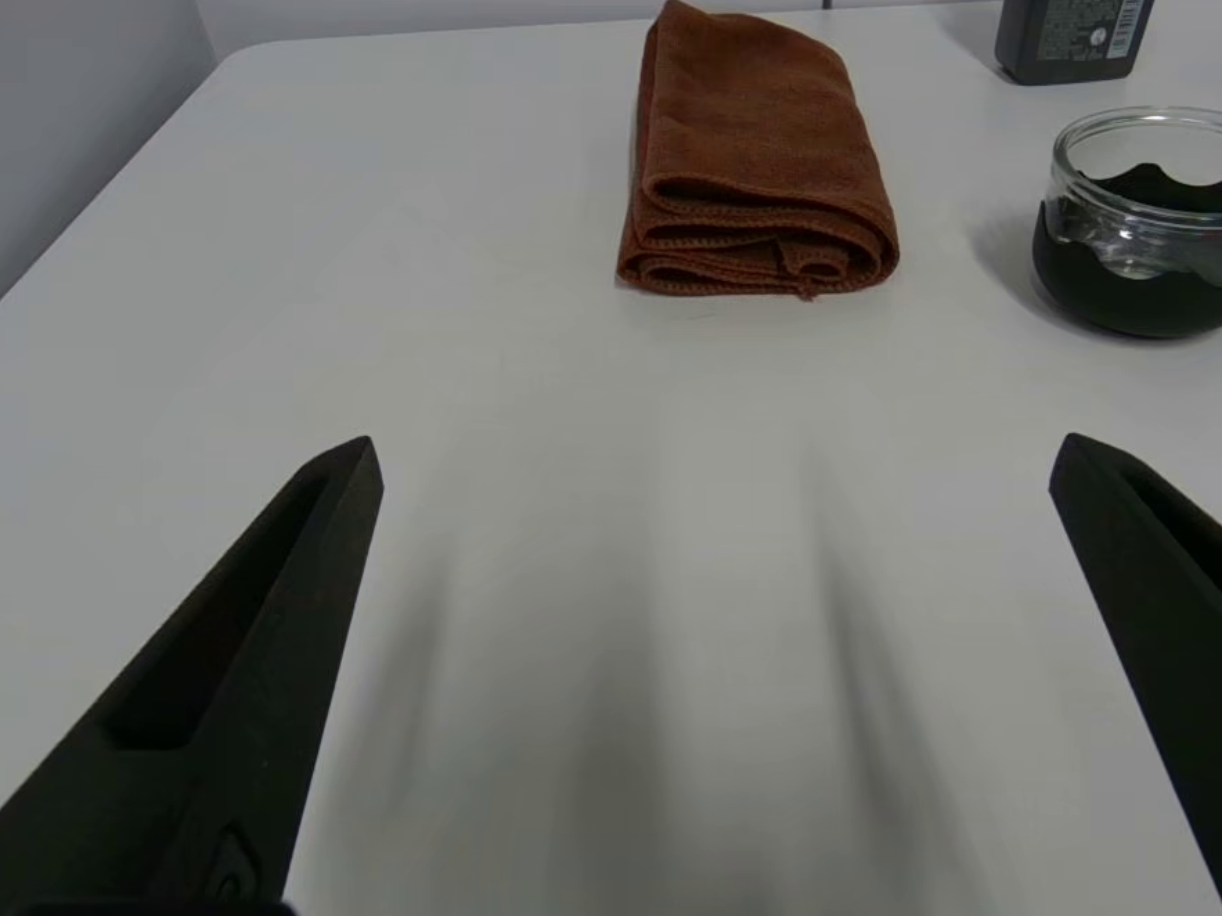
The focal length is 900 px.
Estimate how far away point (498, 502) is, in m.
0.254
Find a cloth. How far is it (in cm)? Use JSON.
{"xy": [761, 213], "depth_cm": 31.3}
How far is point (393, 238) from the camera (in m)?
0.370
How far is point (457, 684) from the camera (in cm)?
21.1
